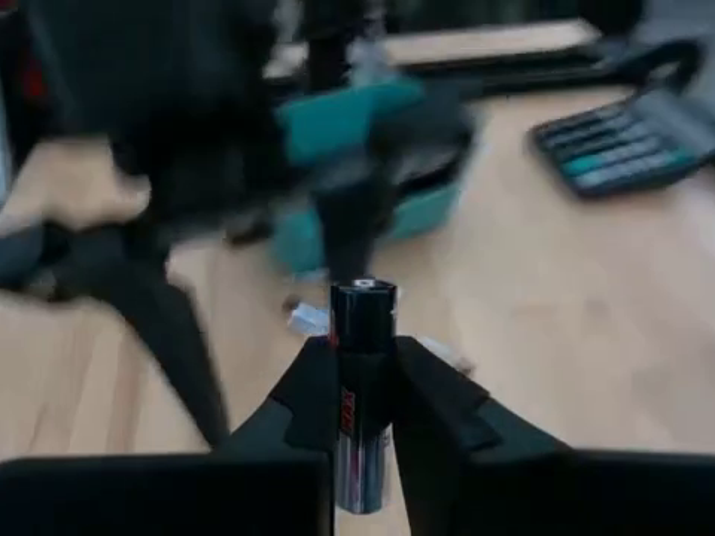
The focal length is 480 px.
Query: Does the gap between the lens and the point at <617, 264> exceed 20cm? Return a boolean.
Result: true
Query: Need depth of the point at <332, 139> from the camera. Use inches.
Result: 18.6in
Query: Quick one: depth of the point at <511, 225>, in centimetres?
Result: 44.3cm
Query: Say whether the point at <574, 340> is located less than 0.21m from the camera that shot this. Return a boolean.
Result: false
